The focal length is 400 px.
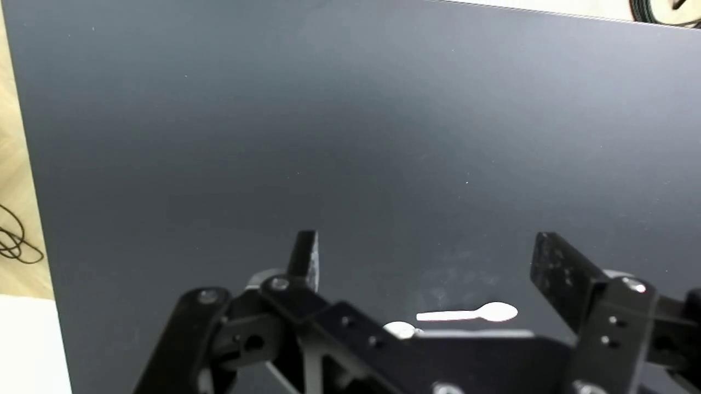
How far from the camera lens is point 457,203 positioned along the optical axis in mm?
548

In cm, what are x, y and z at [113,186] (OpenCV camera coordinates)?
(-31.9, -1.7, 53.7)

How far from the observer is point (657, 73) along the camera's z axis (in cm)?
48.8

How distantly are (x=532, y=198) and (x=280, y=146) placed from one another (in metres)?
0.34

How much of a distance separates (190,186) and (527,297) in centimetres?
51.0

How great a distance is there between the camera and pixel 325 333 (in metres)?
0.09

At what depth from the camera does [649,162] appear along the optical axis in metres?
0.53

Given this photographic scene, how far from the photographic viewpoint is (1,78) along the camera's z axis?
127.2 centimetres

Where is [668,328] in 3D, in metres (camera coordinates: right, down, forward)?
(0.087, 0.036, 0.111)

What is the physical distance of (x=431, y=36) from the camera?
0.47 metres

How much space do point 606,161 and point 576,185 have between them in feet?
0.15

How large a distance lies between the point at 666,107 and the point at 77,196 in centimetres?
77.0

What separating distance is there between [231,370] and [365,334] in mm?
48

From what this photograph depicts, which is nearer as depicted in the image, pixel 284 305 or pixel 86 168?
pixel 284 305

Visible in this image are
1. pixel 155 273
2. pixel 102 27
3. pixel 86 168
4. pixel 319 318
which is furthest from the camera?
pixel 155 273

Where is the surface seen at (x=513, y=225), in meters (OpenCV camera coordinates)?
(0.225, 0.037, 0.562)

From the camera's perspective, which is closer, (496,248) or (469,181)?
(469,181)

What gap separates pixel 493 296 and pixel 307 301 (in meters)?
0.56

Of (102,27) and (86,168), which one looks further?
(86,168)

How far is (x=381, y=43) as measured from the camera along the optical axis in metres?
0.47

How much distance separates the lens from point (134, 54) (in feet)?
1.56

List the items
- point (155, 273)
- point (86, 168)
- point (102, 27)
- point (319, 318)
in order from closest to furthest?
point (319, 318) < point (102, 27) < point (86, 168) < point (155, 273)

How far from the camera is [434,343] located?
94 mm
